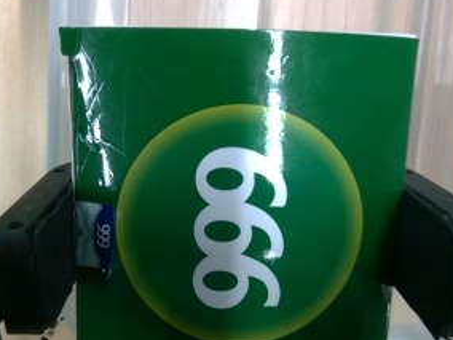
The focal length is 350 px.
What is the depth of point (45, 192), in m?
0.077
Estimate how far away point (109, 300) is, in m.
0.081
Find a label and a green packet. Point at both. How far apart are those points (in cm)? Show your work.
Label: pixel (240, 225), depth: about 7.6 cm
Green packet: pixel (240, 125), depth: about 7.3 cm
Difference in the image plane: about 2.2 cm
Depth difference = 7.6 - 7.3 = 0.3 cm
Straight-line distance = sqrt(difference in the image plane^2 + depth difference^2) = sqrt(2.2^2 + 0.3^2) = 2.2 cm
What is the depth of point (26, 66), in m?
0.192
